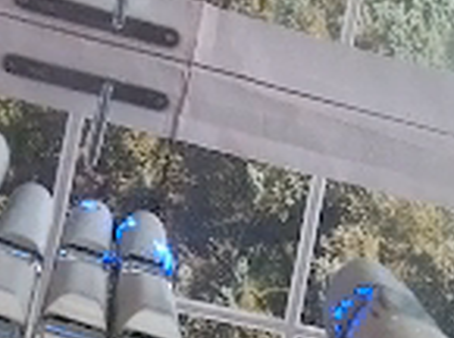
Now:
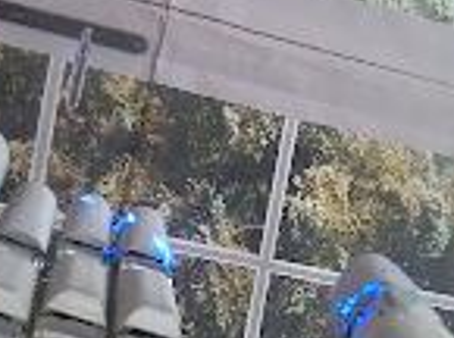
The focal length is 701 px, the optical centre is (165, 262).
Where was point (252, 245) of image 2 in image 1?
[277, 309]
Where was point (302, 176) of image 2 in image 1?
[329, 237]
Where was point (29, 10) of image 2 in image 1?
[49, 67]
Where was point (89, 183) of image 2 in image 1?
hidden
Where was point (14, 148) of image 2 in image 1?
hidden
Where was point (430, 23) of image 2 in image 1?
out of view
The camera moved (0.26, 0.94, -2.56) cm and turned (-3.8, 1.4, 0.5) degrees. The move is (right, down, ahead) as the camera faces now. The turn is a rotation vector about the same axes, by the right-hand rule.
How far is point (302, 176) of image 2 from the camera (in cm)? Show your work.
Same point in image 1: (329, 237)
Lens distortion: small, but non-square pixels can throw off triangulation
Depth by eye ≈ 57.9 cm
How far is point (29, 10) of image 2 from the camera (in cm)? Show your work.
Same point in image 1: (49, 67)
Lens distortion: small, but non-square pixels can throw off triangulation
Depth by eye ≈ 52.9 cm
